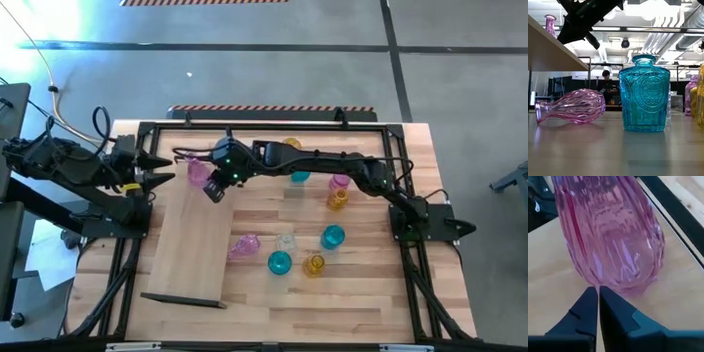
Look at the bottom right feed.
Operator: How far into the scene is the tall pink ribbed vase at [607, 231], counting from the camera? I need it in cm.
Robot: ~16.0cm
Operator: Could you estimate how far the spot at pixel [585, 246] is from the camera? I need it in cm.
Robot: ~15.5cm
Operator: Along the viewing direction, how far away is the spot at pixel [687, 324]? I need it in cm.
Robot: ~14.6cm
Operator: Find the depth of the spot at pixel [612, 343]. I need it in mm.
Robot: ~77mm
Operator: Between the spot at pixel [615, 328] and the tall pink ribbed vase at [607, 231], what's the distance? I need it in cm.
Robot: ~10.1cm
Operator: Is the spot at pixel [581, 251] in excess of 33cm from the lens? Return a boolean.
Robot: false
